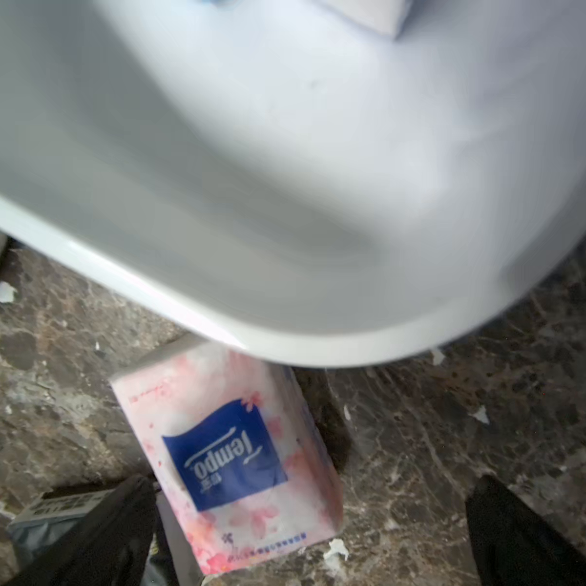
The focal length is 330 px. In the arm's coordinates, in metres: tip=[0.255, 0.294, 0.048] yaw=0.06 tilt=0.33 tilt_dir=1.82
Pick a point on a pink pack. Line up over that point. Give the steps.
Pink pack: pixel (232, 457)
Spot straight below the gripper: (310, 467)
Gap right in the picture ≈ -0.025 m
Gap up in the picture ≈ 0.003 m
Picture right, in the arm's axes = (cos(yaw), sin(yaw)) = (cos(0.06), sin(0.06)) = (0.998, 0.060)
Picture up, in the arm's axes = (-sin(yaw), cos(yaw)) = (-0.060, 0.998)
Move = gap right × picture right + gap up × picture up = -0.025 × (0.998, 0.060) + 0.003 × (-0.060, 0.998) = (-0.025, 0.001) m
New position = tip + move = (0.255, 0.294) + (-0.025, 0.001) = (0.230, 0.295) m
Length of the move = √((-0.025)² + 0.001²) = 0.025 m
Lined up before moving (within 0.02 m)? 0.025 ≥ 0.02, so no
